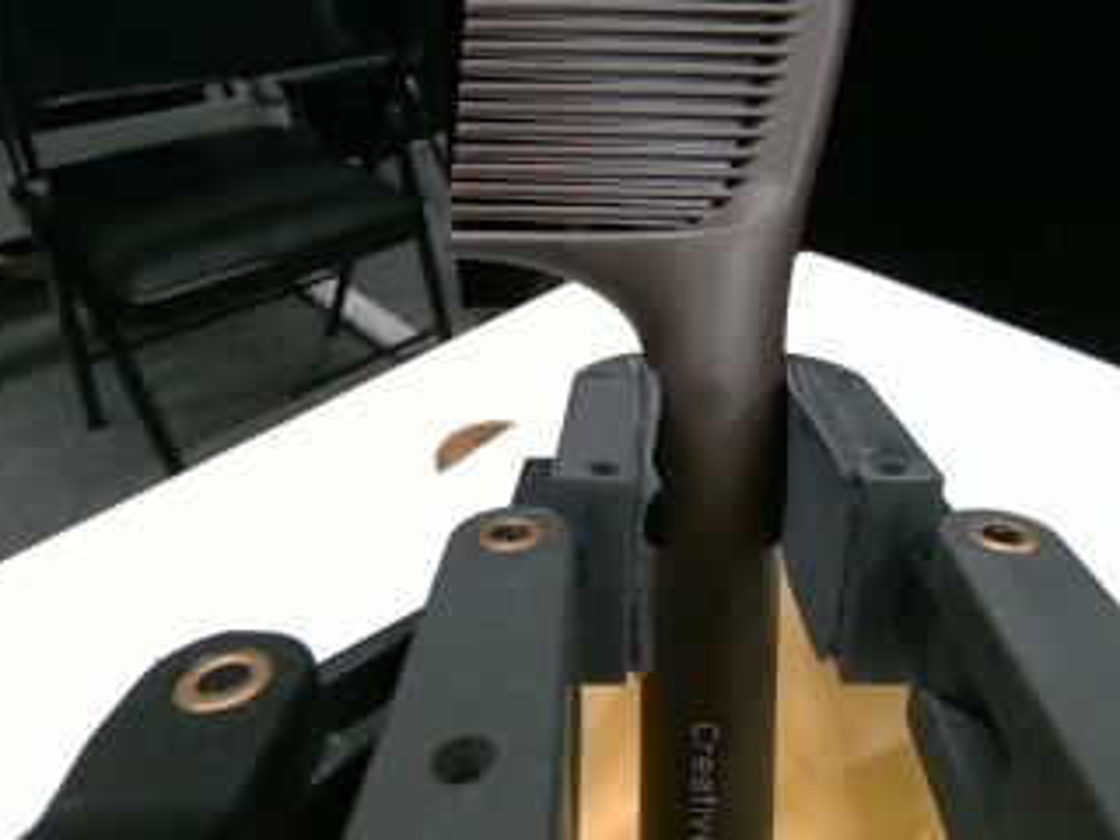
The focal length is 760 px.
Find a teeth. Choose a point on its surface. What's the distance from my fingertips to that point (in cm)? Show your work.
Where the fingertips would meet: at (729, 434), depth ≈ 11.2 cm
Teeth: at (617, 89), depth ≈ 9.9 cm
Forward = object depth − fingertip depth = 9.9 − 11.2 = -1.3 cm
Right of the fingertips ≈ -1.6 cm
Down from the fingertips ≈ -4.5 cm
Straight-line distance = √(forward² + right² + down²) = √((-1.3)² + (-1.6)² + (-4.5)²) = 4.9 cm
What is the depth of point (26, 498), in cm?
113.7
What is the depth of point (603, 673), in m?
0.084
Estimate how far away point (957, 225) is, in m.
0.987
